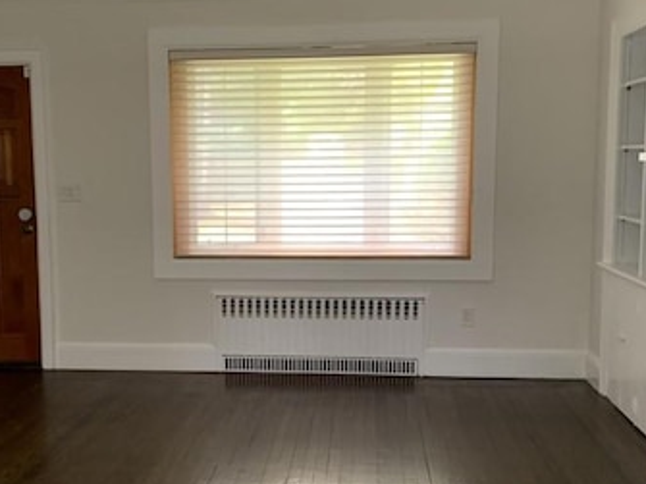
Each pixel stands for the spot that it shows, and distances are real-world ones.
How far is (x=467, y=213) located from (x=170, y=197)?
1815 millimetres

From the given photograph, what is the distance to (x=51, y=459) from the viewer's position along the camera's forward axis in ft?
12.7

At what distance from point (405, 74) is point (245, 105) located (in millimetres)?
976

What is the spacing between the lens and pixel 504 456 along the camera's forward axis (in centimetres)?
401

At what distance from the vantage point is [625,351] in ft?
15.0

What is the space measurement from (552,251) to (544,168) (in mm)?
495

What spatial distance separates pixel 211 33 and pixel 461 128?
5.25 ft

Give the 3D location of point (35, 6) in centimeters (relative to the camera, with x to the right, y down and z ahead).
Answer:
(-175, -143, 534)

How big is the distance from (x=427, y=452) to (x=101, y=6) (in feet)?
10.7

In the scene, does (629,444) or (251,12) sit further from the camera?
(251,12)

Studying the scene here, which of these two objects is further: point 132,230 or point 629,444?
point 132,230

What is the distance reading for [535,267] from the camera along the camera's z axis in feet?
17.6

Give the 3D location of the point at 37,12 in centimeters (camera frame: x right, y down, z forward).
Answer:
(-175, -140, 535)

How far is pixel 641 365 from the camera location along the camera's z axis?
4300mm

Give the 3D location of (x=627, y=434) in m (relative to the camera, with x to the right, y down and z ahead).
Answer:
(1.48, 0.94, 4.33)

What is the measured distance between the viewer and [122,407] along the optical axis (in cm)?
471

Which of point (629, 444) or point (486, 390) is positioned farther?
point (486, 390)

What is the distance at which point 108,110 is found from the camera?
539 centimetres

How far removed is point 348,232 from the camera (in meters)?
5.42

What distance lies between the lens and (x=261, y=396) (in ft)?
16.2

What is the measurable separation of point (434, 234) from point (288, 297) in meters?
0.98
